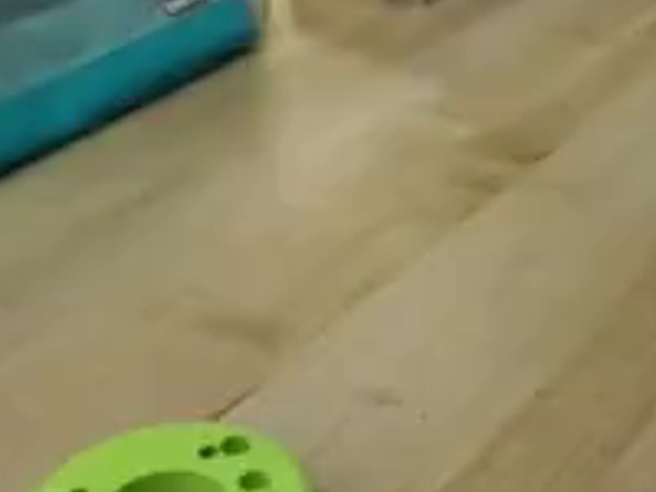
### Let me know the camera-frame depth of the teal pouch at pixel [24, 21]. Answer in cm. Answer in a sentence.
The teal pouch at pixel [24, 21] is at a depth of 63.3 cm.

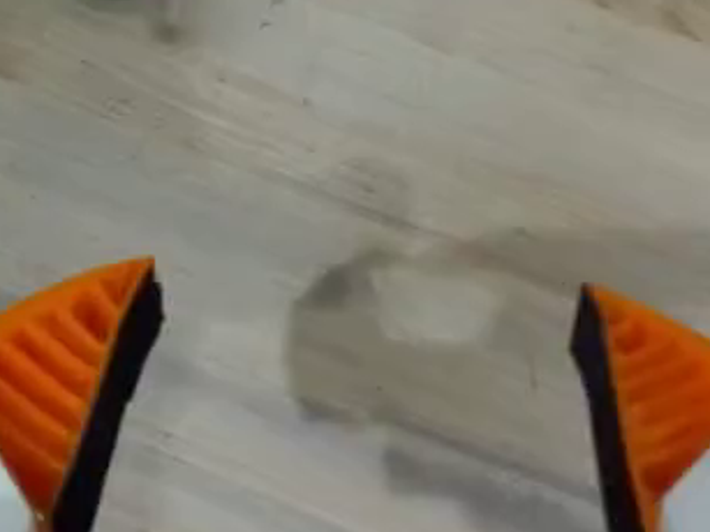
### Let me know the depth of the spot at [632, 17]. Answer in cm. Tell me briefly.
The spot at [632, 17] is at a depth of 40.9 cm.

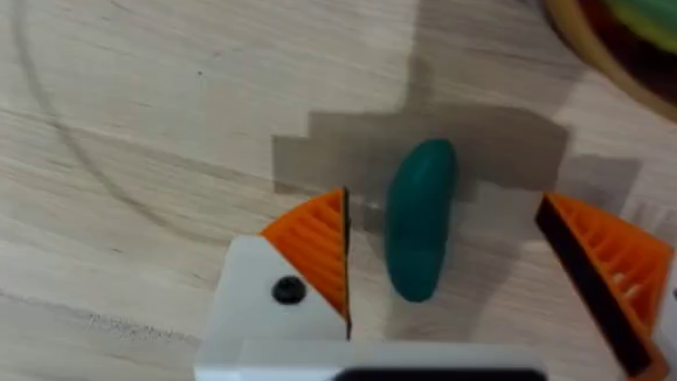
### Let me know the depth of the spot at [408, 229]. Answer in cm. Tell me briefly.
The spot at [408, 229] is at a depth of 20.0 cm.

